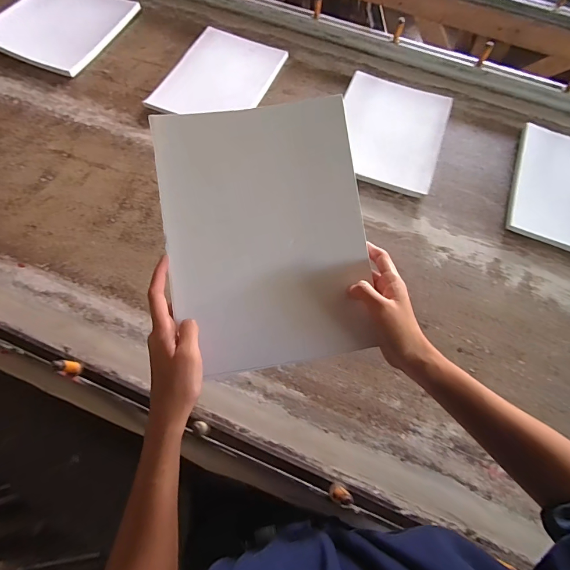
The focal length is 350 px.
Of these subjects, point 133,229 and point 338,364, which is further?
point 133,229

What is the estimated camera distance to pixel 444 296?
57.7 centimetres

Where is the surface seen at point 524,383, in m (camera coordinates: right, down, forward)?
(0.360, 0.147, 0.525)

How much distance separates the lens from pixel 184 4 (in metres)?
0.840

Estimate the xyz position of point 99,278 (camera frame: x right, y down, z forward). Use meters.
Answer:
(-0.297, -0.011, 0.557)

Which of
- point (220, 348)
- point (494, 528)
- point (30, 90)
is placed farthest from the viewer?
point (30, 90)

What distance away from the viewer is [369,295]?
33.8 centimetres

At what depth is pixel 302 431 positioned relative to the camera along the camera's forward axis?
484 millimetres

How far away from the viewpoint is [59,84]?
726 millimetres

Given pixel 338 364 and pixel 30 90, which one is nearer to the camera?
pixel 338 364

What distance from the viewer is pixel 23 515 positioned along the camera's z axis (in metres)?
0.957

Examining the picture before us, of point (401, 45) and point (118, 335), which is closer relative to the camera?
point (118, 335)

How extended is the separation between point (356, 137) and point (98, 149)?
19.71 inches

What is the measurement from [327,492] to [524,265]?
19.48 inches

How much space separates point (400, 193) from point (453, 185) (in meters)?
0.110

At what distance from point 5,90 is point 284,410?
836 mm

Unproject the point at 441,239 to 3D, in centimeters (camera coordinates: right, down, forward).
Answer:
(28.0, -8.2, 62.4)

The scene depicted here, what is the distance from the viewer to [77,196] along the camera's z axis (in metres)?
0.618

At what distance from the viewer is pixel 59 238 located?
581 mm

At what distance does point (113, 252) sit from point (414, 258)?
0.507 meters

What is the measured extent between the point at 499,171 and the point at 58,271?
0.816 meters

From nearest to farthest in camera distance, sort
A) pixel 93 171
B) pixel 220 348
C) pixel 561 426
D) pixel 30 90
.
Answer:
pixel 220 348 < pixel 561 426 < pixel 93 171 < pixel 30 90

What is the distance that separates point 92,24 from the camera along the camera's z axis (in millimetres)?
790
